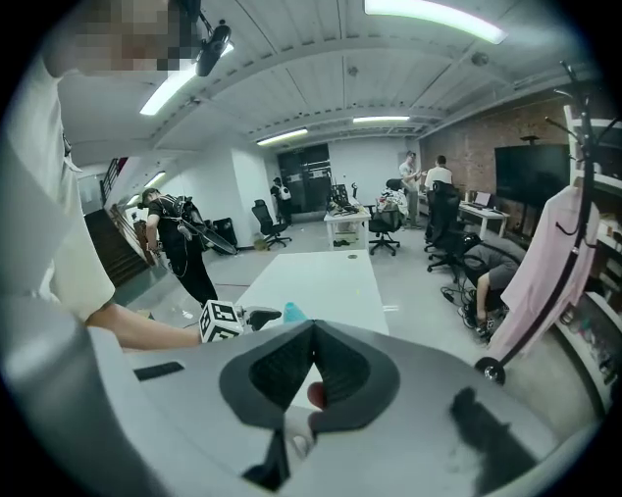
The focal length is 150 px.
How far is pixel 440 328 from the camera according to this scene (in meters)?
0.992

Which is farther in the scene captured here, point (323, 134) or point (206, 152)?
point (323, 134)

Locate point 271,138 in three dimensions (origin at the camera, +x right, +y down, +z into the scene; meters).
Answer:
(-0.938, -2.572, 2.945)

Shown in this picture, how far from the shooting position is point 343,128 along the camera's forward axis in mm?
3375

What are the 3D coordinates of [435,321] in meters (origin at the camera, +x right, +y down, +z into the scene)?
(1.189, 0.699, 1.078)

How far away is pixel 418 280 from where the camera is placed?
64.12 inches

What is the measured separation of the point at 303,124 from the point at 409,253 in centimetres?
362.8

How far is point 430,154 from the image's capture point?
311.2 cm

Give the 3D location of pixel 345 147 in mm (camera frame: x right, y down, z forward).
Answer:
(1125, -3311, 4219)

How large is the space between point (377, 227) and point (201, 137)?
4.252 metres

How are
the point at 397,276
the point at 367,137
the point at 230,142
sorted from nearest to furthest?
the point at 397,276 → the point at 230,142 → the point at 367,137

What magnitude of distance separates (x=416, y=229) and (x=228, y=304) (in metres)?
4.042

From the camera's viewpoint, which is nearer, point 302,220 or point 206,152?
point 206,152

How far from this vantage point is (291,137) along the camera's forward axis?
3.783 metres

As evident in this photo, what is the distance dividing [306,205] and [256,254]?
2.768 metres

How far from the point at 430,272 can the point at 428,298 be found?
21.93 inches

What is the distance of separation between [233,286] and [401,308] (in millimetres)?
2364

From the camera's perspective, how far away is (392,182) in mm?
2172

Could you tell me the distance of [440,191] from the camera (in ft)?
4.624

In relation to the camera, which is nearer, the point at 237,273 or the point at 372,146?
the point at 237,273

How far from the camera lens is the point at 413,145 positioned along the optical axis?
366.3 centimetres

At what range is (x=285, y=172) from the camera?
16.095 feet

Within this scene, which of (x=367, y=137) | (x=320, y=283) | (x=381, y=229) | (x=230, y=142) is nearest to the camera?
(x=320, y=283)
